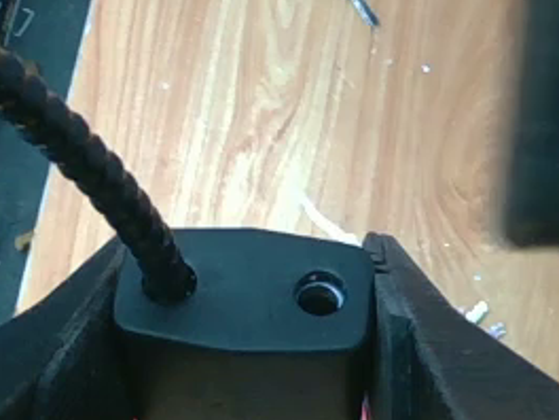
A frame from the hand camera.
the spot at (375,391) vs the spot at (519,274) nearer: spot at (375,391)
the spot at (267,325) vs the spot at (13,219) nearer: spot at (267,325)
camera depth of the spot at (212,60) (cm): 36.3
